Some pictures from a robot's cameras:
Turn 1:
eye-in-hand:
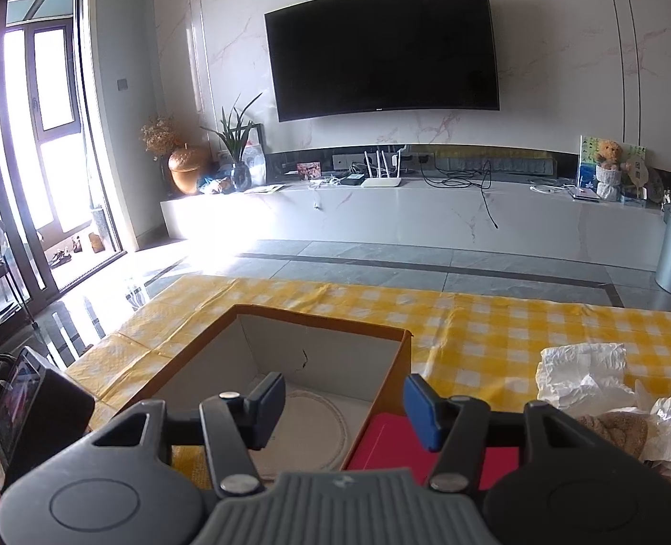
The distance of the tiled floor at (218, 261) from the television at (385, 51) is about 1.43 m.
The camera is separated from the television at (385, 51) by 1.50 m.
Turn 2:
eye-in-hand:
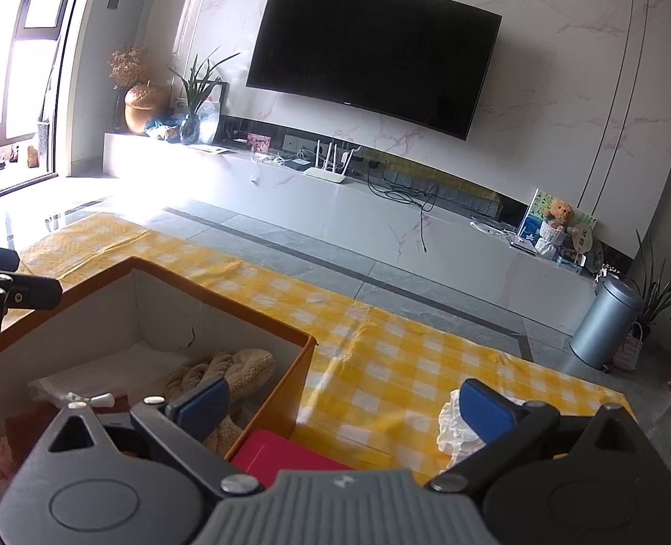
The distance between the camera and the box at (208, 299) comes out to 0.30 m.
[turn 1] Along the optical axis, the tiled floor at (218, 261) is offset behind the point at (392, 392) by 1.66 m.
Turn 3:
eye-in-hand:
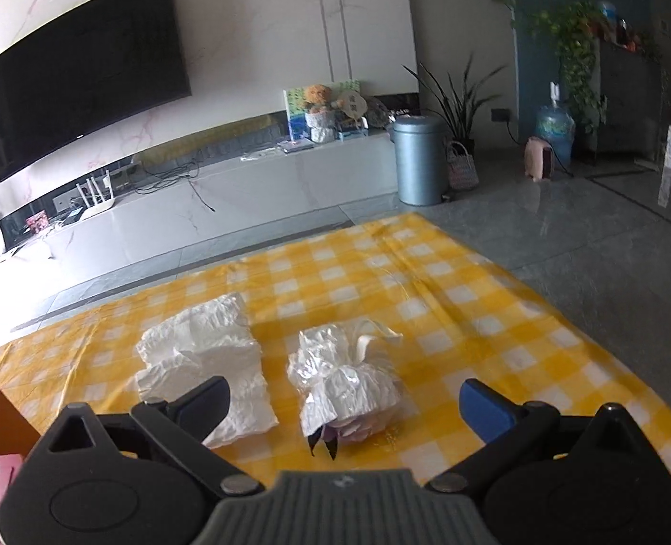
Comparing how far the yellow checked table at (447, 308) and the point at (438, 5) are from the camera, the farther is the point at (438, 5).
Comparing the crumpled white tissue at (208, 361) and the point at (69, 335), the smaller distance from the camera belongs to the crumpled white tissue at (208, 361).
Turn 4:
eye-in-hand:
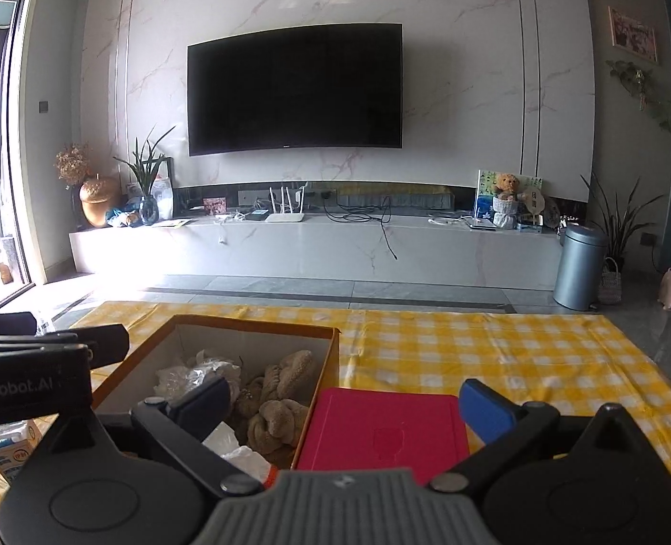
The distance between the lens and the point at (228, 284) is 1.84 m.
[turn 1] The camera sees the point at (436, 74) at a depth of 1.46 m.
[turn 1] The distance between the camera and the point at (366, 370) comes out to 0.36 m.
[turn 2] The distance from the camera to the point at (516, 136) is 1.51 m.
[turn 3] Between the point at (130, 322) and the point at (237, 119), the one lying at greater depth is the point at (237, 119).
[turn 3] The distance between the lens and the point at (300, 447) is 0.25 m.
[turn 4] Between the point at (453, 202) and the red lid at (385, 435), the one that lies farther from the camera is the point at (453, 202).
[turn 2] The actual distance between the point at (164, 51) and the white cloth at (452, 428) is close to 2.61 m.
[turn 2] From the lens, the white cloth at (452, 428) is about 0.33 m away.
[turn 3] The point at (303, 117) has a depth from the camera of 1.67 m.
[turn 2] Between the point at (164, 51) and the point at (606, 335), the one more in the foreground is the point at (606, 335).
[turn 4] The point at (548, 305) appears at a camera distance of 1.55 m.
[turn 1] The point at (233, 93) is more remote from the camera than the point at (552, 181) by 0.49 m.
